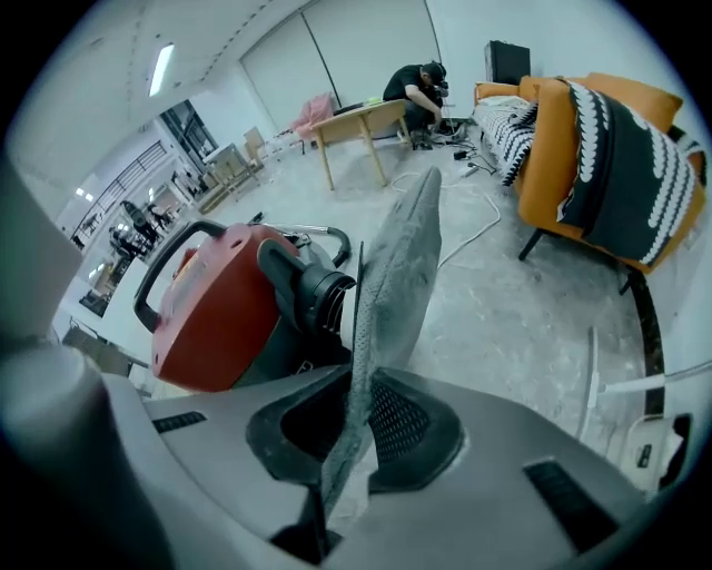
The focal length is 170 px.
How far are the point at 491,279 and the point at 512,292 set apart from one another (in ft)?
0.260

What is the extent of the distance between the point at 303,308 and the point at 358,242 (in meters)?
0.641

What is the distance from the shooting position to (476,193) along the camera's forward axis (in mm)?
692

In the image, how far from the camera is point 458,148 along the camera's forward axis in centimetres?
103.9

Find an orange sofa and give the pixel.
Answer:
(543, 167)

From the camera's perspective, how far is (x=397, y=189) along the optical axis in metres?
0.886

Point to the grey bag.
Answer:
(395,278)

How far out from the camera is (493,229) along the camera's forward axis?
21.74 inches

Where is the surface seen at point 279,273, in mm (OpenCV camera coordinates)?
(-57, -9, 119)

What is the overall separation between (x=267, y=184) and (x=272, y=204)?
3.252 feet

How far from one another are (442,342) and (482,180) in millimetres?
955

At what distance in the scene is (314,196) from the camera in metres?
1.166

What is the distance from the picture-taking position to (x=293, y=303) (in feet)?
0.414

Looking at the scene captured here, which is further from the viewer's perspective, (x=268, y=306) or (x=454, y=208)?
(x=454, y=208)

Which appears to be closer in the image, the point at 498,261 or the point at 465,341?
the point at 465,341

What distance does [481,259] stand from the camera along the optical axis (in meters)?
0.507

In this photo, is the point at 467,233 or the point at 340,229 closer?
the point at 467,233

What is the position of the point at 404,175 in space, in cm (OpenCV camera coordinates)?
(32.0, -72.9, 96.8)

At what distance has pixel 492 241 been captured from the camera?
0.530m
